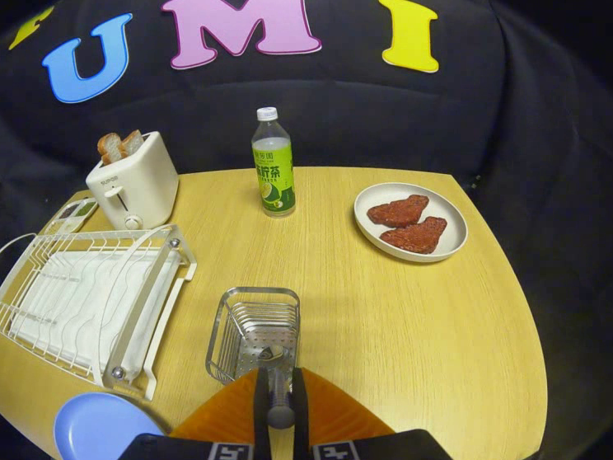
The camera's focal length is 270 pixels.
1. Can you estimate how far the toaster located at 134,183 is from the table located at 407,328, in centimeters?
49.3cm
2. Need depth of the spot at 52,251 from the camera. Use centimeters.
42.1cm
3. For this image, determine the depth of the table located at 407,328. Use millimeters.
299mm
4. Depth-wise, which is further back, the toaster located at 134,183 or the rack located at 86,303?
The toaster
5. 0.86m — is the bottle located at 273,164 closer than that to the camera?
Yes
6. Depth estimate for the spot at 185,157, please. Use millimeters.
684mm
